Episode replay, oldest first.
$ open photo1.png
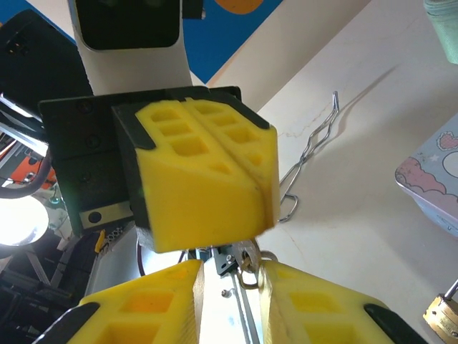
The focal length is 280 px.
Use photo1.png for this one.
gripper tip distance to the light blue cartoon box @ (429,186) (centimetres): 19.9
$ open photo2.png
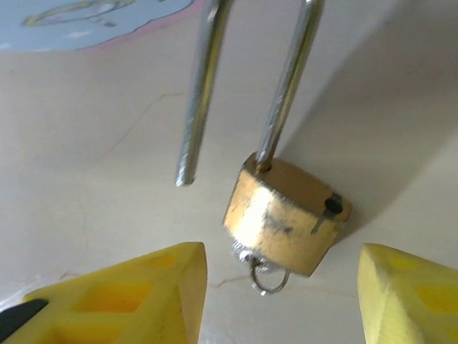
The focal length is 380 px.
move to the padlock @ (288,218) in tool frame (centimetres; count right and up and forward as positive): [+0.1, +1.0, +0.5]
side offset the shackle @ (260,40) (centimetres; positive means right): -0.6
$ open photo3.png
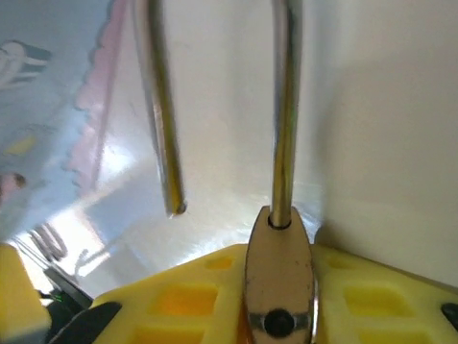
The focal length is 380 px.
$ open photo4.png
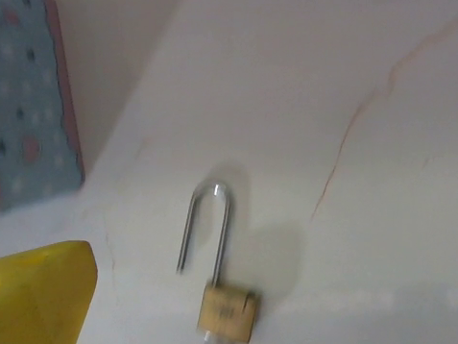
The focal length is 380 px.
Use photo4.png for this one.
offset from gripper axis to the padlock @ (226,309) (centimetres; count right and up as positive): [-3.0, -10.9]
